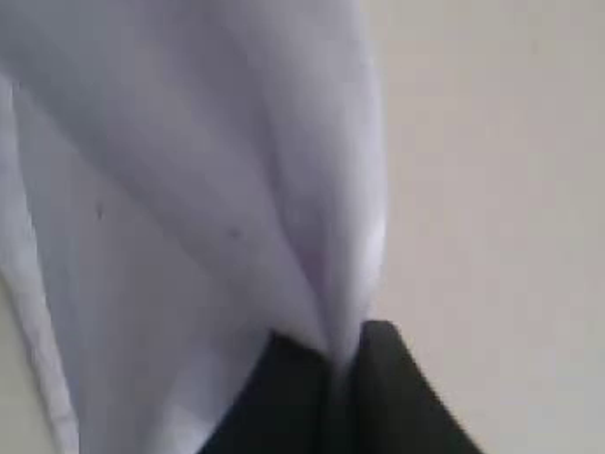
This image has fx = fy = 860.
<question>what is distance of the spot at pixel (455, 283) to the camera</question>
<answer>35.4 centimetres</answer>
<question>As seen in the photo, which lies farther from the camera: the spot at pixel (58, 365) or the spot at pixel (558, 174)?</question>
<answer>the spot at pixel (558, 174)</answer>
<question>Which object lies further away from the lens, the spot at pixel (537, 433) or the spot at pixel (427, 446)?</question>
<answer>the spot at pixel (537, 433)</answer>
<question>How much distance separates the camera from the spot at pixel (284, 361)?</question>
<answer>10.4 centimetres</answer>
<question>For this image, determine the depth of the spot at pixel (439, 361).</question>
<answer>35.4 centimetres</answer>
